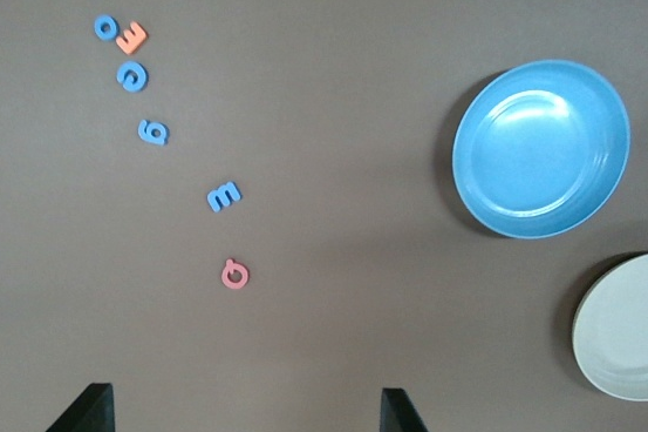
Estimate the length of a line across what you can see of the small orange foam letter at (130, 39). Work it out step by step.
Actual size ≈ 3.3 cm
Edge pixels: (121, 49), (141, 28)
Apparent size = sqrt((141 - 121)^2 + (49 - 28)^2) = 29 px
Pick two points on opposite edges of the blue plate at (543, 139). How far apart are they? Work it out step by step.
Actual size ≈ 19.7 cm
Edge pixels: (540, 61), (540, 237)
Apparent size = 237 - 61 = 176 px
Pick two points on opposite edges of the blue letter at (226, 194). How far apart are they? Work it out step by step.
Actual size ≈ 3.7 cm
Edge pixels: (210, 204), (237, 189)
Apparent size = sqrt((237 - 210)^2 + (204 - 189)^2) = 31 px
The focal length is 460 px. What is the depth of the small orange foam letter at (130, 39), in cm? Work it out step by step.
Distance = focal length * actual size / apparent size = 460 * 3.3 / 29 = 52.3 cm
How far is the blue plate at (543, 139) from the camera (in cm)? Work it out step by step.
Distance = focal length * actual size / apparent size = 460 * 19.7 / 176 = 51.5 cm
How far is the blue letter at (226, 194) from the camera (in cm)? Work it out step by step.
Distance = focal length * actual size / apparent size = 460 * 3.7 / 31 = 54.9 cm
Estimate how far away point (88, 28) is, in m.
0.508
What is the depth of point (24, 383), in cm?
60.3
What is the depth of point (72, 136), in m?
0.533
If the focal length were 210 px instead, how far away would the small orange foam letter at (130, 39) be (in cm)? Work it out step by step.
Distance = focal length * actual size / apparent size = 210 * 3.3 / 29 = 23.9 cm
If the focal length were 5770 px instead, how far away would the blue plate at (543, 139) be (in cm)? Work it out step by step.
Distance = focal length * actual size / apparent size = 5770 * 19.7 / 176 = 645.8 cm
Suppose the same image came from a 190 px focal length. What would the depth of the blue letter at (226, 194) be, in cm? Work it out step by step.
Distance = focal length * actual size / apparent size = 190 * 3.7 / 31 = 22.7 cm
